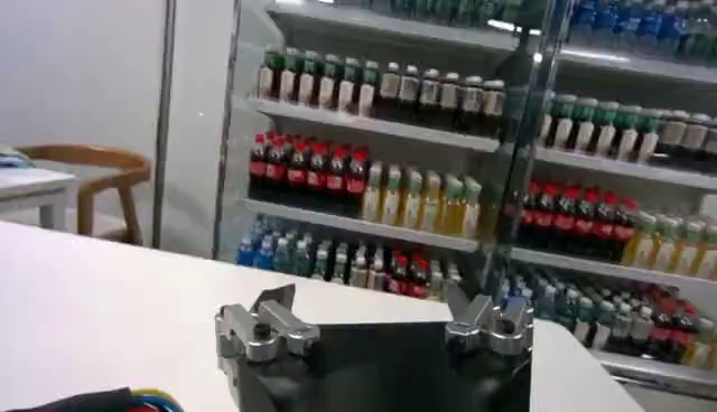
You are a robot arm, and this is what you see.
> What's the depth to the spot at pixel <450, 226>?
1.35 metres
> What is the distance between the spot at pixel <499, 123> and the spot at pixel <419, 281>, measured point to point?
0.63 metres
> From the camera, how far is the spot at pixel <419, 281>?
1.36 metres
> What's the distance from my viewpoint to the spot at pixel <27, 91>?
1.97 metres
> Relative to the spot at pixel <530, 255>, how far back does the spot at pixel <168, 198> sit?
0.72 metres
> Depth estimate for the spot at pixel <275, 205>, please.
1.32 metres
> Quick check: how far is the spot at pixel <275, 205> from the spot at pixel <530, 255>?
0.91 metres
> Next, the distance between the spot at pixel <27, 91> and the spot at pixel <168, 198>.
0.94 metres
